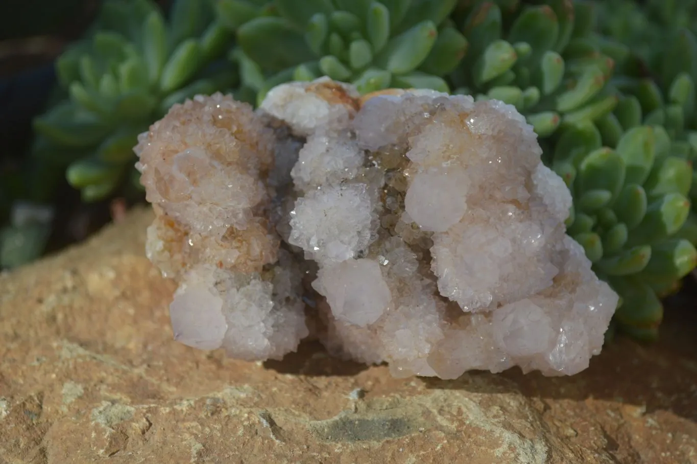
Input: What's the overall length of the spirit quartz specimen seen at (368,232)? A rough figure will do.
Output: around 10 centimetres
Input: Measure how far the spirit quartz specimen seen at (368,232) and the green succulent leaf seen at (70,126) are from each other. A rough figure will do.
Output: around 11 centimetres
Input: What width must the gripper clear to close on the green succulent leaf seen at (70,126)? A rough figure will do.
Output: around 1 centimetre
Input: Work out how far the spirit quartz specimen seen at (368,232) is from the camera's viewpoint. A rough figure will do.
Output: around 21 centimetres
